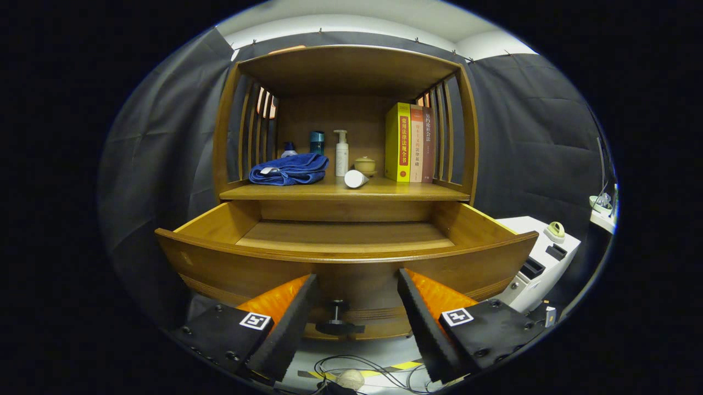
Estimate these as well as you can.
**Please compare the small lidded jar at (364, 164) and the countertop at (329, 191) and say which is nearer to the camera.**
The countertop.

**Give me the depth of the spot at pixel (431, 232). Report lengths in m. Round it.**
~0.43 m.

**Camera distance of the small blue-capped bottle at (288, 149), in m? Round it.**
~0.59 m.

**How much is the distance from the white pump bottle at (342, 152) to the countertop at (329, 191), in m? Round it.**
~0.30 m.

